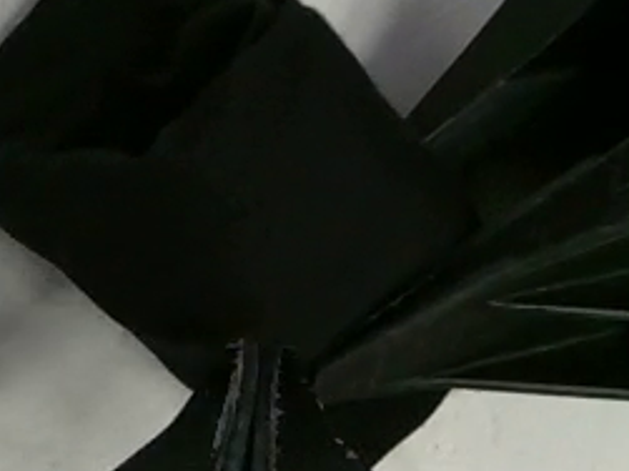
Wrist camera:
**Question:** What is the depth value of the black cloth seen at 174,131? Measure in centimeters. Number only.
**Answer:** 15.3

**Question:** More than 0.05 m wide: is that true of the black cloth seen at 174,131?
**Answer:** yes

